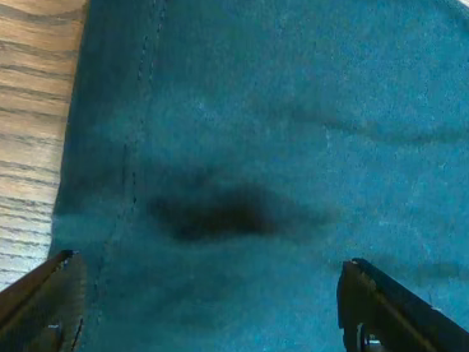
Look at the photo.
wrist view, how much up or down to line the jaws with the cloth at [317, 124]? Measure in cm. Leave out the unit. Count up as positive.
+1.2
